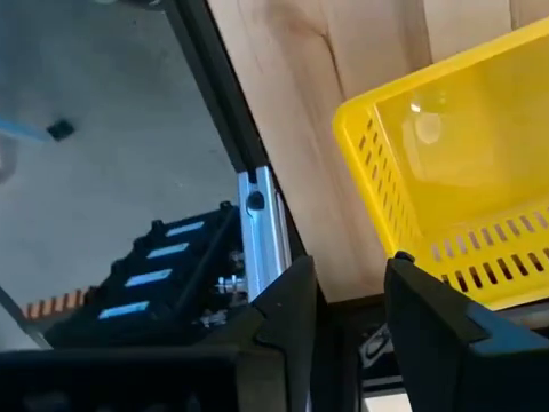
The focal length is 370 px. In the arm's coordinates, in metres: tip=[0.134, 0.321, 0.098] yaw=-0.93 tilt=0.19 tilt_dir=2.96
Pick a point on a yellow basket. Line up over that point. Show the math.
Yellow basket: pixel (509, 148)
Spot straight below the gripper: (359, 199)
Error right in the image ≈ 0.075 m
Error up in the image ≈ 0.004 m
Image right, in the arm's axes = (cos(yaw), sin(yaw)) = (cos(-0.93), sin(-0.93)) = (0.598, -0.802)
Image up, in the arm's axes = (-sin(yaw), cos(yaw)) = (0.802, 0.598)
Move = error right · image right + error up · image up = 0.075 · (0.598, -0.802) + 0.004 · (0.802, 0.598) = (0.048, -0.058) m
Target = tip + move = (0.134, 0.321) + (0.048, -0.058) = (0.182, 0.263) m
Length of the move = √(0.048² + (-0.058)²) = 0.075 m
Lined up before the move (within 0.02 m)? 0.075 ≥ 0.02, so no
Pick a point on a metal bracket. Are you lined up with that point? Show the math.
Metal bracket: pixel (268, 259)
Spot straight below the gripper: (359, 199)
Error right in the image ≈ -0.047 m
Error up in the image ≈ -0.052 m
Image right, in the arm's axes = (cos(yaw), sin(yaw)) = (cos(-0.93), sin(-0.93)) = (0.598, -0.802)
Image up, in the arm's axes = (-sin(yaw), cos(yaw)) = (0.802, 0.598)
Move = error right · image right + error up · image up = -0.047 · (0.598, -0.802) + (-0.052) · (0.802, 0.598) = (-0.070, 0.007) m
Target = tip + move = (0.134, 0.321) + (-0.070, 0.007) = (0.064, 0.328) m
Length of the move = √((-0.070)² + 0.007²) = 0.070 m
Lined up (within 0.02 m)? 0.070 ≥ 0.02, so no
